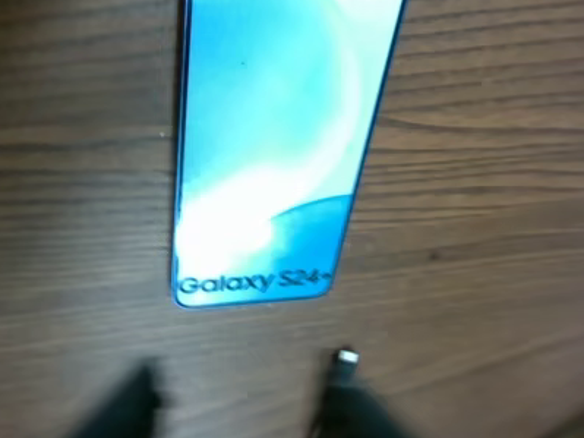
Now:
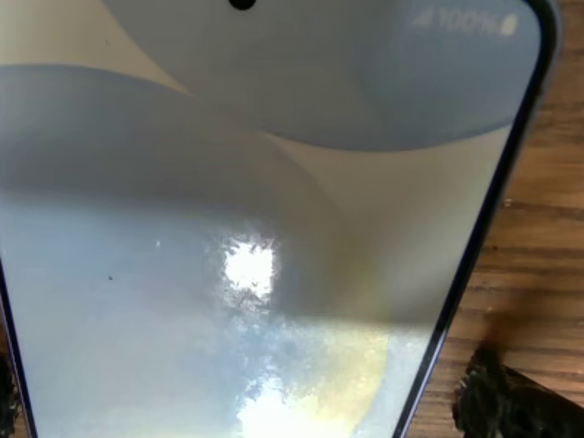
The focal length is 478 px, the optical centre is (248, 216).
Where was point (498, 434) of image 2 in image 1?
on the gripper
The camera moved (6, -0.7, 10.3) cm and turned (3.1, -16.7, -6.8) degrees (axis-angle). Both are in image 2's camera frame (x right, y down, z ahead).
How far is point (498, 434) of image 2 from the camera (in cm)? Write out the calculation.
Match in image 1: it moves with the camera, so can't triangulate
Estimated depth ≈ 8.8 cm
